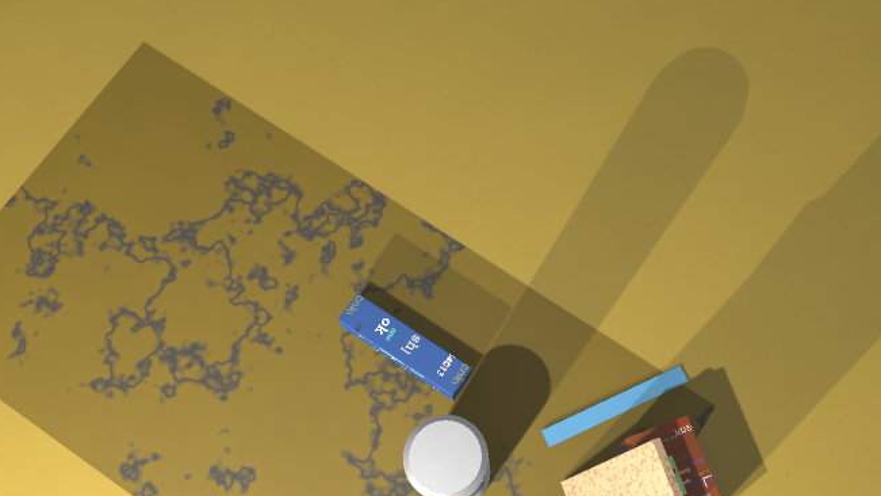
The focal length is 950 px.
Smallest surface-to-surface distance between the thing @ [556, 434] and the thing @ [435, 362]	6.9 centimetres
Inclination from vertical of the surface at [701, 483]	90°
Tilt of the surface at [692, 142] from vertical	90°
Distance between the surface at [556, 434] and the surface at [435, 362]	10.7 centimetres
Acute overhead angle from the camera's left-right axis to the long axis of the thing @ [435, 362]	34°
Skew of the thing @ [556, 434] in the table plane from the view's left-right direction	24°
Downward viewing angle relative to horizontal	72°
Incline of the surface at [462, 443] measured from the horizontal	0°
